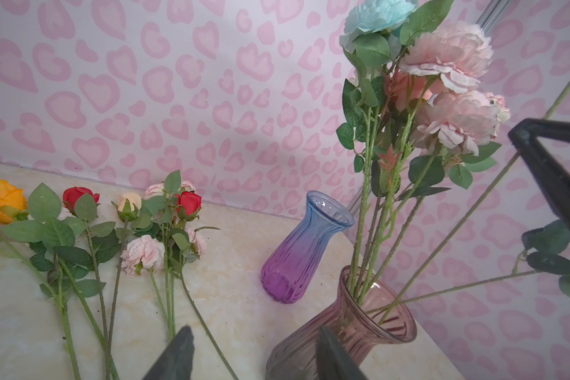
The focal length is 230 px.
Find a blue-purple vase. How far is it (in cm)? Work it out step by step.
Pixel: (303, 250)
Endpoints: (269, 294), (336, 200)
Apparent span = √((336 − 269)² + (294 − 200)²) = 115 px
True span ≈ 23.1 cm
Depth = focal length × true span / apparent span = 230 × 23.1 / 115 = 46.2 cm
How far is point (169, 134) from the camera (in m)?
0.59
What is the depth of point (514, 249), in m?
0.59
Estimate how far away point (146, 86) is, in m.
0.52
